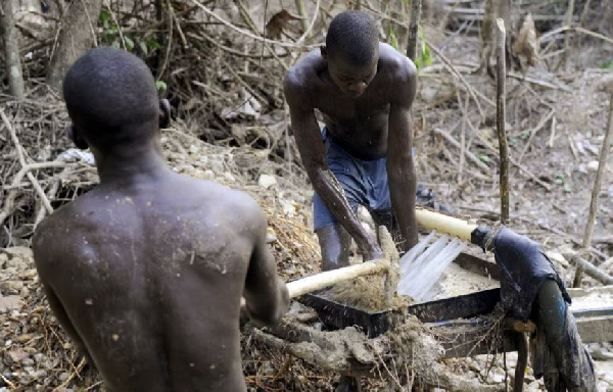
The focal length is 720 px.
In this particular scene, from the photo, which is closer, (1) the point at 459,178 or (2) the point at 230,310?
(2) the point at 230,310

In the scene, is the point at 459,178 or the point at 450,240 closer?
the point at 450,240

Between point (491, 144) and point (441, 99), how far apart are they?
2.43 ft

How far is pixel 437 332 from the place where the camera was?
124 inches

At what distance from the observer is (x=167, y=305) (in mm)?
1823

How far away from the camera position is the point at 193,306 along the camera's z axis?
1.84 m

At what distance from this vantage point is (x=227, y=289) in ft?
6.21

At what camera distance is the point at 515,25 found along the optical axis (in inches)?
320

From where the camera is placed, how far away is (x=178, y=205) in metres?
1.84

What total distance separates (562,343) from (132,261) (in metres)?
2.06

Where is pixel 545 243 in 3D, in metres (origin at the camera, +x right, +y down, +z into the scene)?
(1.99, 0.40, 6.01)

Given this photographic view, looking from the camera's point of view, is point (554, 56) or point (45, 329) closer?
point (45, 329)

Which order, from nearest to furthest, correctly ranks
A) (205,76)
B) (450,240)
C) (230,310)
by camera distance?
(230,310)
(450,240)
(205,76)

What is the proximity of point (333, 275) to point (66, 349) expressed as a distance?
5.75 ft

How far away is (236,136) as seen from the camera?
21.0 ft

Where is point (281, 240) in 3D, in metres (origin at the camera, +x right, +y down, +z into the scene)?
(-0.15, 0.27, 4.35)

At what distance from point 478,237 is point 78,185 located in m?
2.68

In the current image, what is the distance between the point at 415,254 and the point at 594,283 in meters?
2.52

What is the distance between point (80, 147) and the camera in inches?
78.7

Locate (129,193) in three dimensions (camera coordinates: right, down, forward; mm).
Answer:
(-453, -7, 1843)

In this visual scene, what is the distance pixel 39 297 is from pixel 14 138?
52.1 inches

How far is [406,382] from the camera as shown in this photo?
119 inches

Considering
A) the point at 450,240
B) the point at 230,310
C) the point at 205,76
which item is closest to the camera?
the point at 230,310
